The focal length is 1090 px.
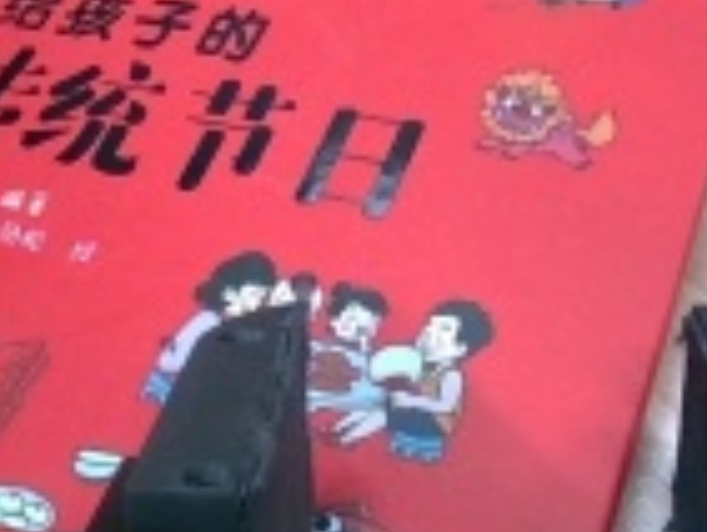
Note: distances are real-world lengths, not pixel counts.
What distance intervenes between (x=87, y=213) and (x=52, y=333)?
0.02m

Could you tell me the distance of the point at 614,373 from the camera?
0.11 meters

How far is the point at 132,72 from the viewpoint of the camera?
0.15 m

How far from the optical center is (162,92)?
14.8 centimetres

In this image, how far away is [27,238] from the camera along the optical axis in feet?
0.46

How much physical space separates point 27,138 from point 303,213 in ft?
0.14

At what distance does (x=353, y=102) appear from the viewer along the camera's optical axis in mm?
140

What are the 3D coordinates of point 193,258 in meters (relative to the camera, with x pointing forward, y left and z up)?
(0.131, 0.019, 0.001)

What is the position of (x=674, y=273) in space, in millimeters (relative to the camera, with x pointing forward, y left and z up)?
(118, -35, -1)

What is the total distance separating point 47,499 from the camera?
0.385 ft

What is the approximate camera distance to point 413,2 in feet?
0.48

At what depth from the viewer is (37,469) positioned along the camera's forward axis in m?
0.12

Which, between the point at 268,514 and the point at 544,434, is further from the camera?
the point at 544,434

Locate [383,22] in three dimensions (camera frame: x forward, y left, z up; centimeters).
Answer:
(14.7, -0.4, 3.2)

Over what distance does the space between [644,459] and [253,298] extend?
1.87 inches

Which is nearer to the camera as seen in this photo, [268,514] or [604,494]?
[268,514]

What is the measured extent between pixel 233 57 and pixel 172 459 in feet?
0.29

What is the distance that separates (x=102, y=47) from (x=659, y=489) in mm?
96

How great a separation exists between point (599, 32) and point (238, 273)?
5.5 cm

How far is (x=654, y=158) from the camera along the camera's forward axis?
4.97 inches
